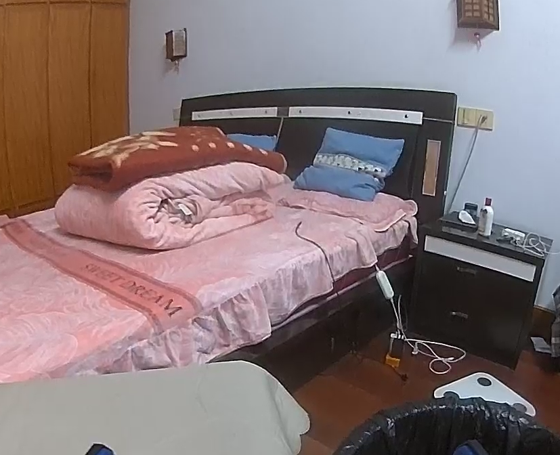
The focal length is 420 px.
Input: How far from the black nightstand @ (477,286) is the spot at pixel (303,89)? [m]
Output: Approximately 1.39 m.
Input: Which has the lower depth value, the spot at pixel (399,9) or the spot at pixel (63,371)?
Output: The spot at pixel (63,371).
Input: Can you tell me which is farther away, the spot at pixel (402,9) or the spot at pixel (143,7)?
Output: The spot at pixel (143,7).
